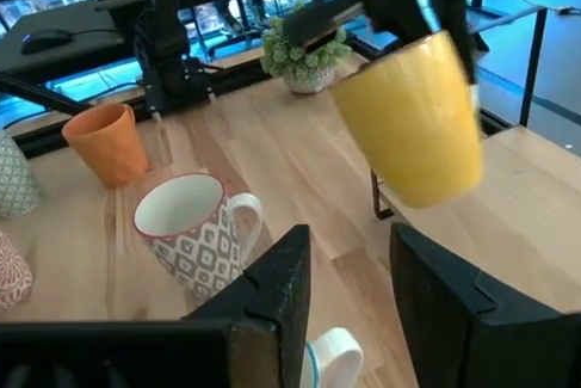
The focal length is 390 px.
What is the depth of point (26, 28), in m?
1.114
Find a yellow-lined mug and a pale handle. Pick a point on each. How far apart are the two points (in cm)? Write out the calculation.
Yellow-lined mug: pixel (405, 105), depth ≈ 23.6 cm
Pale handle: pixel (338, 350), depth ≈ 23.1 cm
Offset across the image ≈ 15.3 cm
Depth offset = 23.6 - 23.1 = 0.5 cm
Total distance = √(offset across the image² + depth offset²) = √(15.3² + 0.5²) = 15.3 cm
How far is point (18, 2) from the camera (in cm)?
276.2
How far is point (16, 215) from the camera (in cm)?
54.4
